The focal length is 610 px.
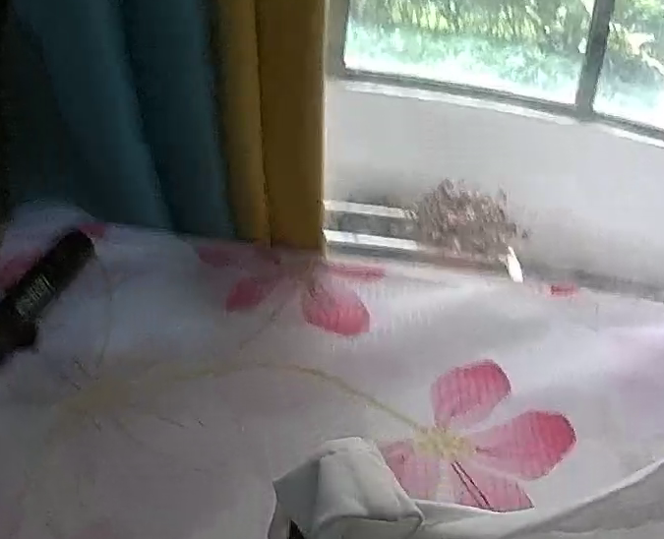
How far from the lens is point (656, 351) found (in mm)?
271

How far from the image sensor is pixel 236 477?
183mm

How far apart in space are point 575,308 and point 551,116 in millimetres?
1502

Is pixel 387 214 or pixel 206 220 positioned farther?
pixel 387 214

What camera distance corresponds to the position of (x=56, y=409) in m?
0.196

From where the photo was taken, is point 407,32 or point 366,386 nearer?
point 366,386

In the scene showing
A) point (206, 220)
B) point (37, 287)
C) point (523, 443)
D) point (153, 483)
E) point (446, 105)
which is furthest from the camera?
point (446, 105)

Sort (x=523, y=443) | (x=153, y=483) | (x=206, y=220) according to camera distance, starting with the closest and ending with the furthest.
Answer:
(x=153, y=483) < (x=523, y=443) < (x=206, y=220)

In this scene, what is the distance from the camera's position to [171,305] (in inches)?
10.07

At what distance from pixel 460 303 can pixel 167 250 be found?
14.2 centimetres

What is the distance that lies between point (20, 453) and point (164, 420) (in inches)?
2.06

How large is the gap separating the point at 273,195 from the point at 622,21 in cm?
166.6

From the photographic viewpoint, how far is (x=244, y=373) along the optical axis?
225mm

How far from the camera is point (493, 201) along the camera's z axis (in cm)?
153.9

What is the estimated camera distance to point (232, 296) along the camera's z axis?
26.6 cm

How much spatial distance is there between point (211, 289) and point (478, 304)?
125 mm

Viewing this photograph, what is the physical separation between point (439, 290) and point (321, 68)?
12.2 centimetres

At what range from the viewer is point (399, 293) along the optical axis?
28.5cm

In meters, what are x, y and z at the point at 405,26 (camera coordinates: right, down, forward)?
(0.201, -0.684, 1.596)

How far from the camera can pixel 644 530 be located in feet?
0.562

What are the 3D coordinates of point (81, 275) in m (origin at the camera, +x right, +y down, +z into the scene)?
(-0.116, 0.000, 0.267)

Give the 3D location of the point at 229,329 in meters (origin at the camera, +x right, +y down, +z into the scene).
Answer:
(-0.042, 0.024, 0.247)
